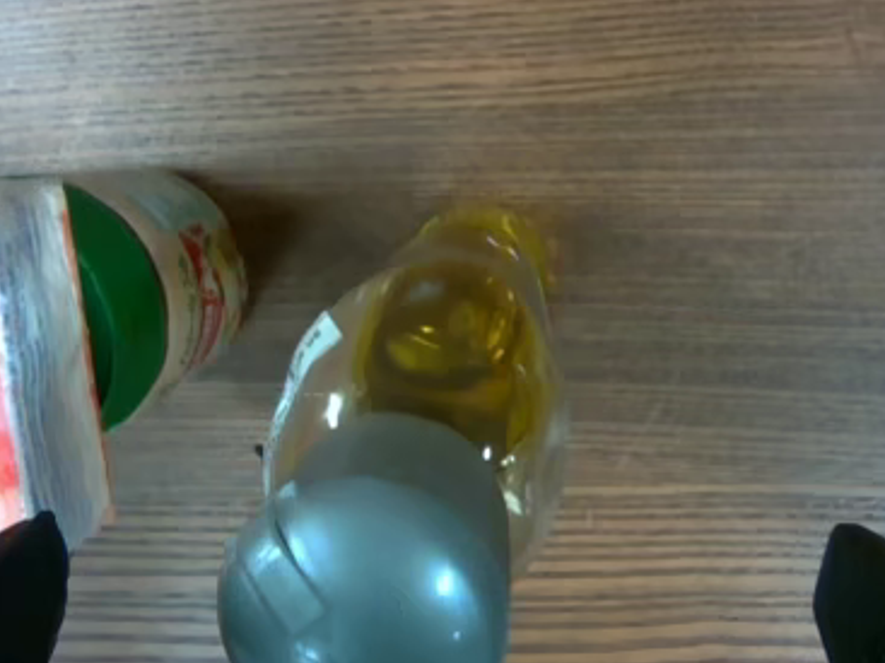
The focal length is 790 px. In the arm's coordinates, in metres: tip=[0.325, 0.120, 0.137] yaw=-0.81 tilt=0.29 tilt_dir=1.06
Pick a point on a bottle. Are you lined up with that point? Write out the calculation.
Bottle: pixel (382, 553)
Where the gripper would land: (438, 562)
Gap right in the image ≈ -0.004 m
Gap up in the image ≈ 0.011 m
Image right, in the arm's axes = (cos(yaw), sin(yaw)) = (cos(-0.81), sin(-0.81)) = (0.689, -0.724)
Image up, in the arm's axes = (-sin(yaw), cos(yaw)) = (0.724, 0.689)
Move = gap right × image right + gap up × image up = -0.004 × (0.689, -0.724) + 0.011 × (0.724, 0.689) = (0.005, 0.010) m
Target = tip + move = (0.325, 0.120) + (0.005, 0.010) = (0.330, 0.130) m
Length of the move = √(0.005² + 0.010²) = 0.011 m
Lined up (within 0.02 m)? 0.011 < 0.02, so yes
